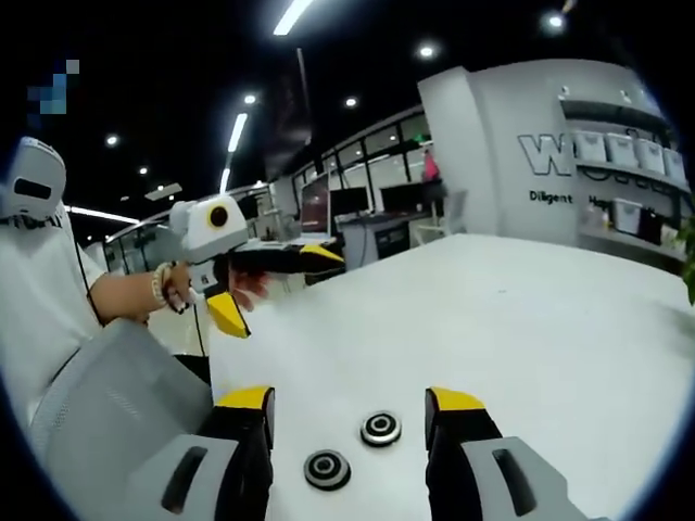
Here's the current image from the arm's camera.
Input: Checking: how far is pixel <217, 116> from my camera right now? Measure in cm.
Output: That's 224.8 cm.
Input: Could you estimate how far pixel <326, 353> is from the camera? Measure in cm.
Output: Estimated at 36.4 cm.
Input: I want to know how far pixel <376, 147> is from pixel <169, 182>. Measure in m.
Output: About 4.402 m apart.
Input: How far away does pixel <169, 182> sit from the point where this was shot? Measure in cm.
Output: The depth is 347.3 cm.
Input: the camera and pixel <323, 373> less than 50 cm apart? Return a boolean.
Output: true
